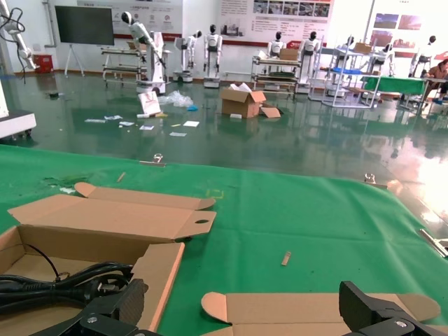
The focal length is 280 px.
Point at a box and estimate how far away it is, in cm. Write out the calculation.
Location: (241, 103)
Endpoints: (222, 102), (259, 105)
Apparent size = sqrt((259 - 222)**2 + (105 - 102)**2) = 37 px
Physical size ~ 57.0 cm
Distance = focal length * physical size / apparent size = 280 * 57.0 / 37 = 431.4 cm
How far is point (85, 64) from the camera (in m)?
5.874
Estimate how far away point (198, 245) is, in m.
0.466
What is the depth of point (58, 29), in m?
5.544
